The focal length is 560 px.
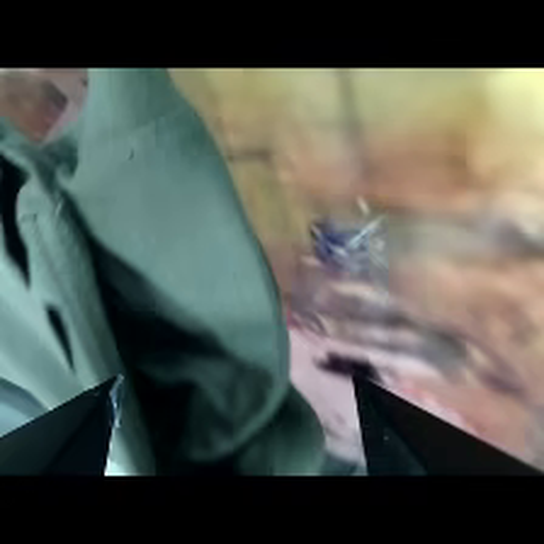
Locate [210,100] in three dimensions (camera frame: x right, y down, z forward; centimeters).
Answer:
(-0.9, -6.5, 18.1)

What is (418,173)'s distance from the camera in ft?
0.48

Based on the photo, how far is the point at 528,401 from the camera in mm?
163

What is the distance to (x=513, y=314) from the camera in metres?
0.15

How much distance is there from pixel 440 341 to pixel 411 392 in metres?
0.03

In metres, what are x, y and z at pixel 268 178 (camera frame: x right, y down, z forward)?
(0.010, -0.040, 0.182)

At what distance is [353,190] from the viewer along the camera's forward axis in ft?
0.54

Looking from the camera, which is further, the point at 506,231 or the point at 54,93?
the point at 54,93

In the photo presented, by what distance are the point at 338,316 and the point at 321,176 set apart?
5.2 centimetres

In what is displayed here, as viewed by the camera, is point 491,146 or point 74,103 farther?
point 74,103

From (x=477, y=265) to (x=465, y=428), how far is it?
6.2 centimetres

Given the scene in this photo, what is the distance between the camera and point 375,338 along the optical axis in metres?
0.19

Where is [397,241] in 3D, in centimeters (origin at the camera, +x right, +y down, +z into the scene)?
(4.7, -1.8, 16.3)

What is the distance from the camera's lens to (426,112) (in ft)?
0.45

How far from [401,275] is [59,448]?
4.27 inches

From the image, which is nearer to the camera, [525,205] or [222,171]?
[525,205]

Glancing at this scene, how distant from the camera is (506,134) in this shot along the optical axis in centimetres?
12.9

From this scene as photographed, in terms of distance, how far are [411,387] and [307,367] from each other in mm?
44

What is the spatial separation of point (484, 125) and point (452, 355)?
71 mm

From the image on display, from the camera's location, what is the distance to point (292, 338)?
0.22 meters

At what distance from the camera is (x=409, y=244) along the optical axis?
160 millimetres
